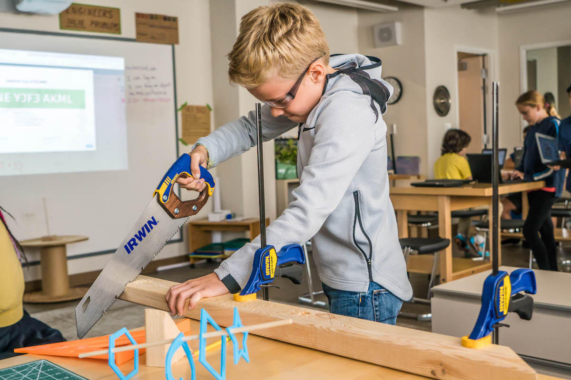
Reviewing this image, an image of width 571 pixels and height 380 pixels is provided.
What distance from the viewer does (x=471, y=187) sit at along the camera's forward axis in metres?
3.89

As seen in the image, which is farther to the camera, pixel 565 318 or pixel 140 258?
pixel 565 318

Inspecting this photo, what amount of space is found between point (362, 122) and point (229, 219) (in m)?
4.78

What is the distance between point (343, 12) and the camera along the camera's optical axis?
7.43m

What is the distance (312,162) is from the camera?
1.17 meters

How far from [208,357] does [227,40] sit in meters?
5.22

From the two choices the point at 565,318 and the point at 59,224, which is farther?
the point at 59,224

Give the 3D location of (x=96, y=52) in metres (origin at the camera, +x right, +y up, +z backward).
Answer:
(-1.69, 1.24, -5.22)

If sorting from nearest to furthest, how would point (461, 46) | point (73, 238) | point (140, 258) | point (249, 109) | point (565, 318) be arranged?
point (140, 258)
point (565, 318)
point (73, 238)
point (249, 109)
point (461, 46)

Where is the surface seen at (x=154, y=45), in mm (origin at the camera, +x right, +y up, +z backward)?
(-1263, 1397, -5633)

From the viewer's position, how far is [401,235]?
4539mm

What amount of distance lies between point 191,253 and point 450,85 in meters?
4.00

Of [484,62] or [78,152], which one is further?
[484,62]

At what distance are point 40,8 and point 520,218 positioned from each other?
5.10 meters

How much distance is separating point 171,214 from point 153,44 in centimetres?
454

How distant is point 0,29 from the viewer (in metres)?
4.64

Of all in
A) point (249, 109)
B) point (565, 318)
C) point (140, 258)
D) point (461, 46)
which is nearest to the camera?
point (140, 258)

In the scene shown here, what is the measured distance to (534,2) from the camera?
7.29 metres

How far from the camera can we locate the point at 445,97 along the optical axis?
743cm

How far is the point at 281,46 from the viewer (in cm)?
117

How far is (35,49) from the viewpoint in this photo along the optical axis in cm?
484

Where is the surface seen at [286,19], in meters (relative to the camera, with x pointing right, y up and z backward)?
(0.00, 0.35, -1.19)

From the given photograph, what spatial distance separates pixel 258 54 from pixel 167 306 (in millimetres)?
616
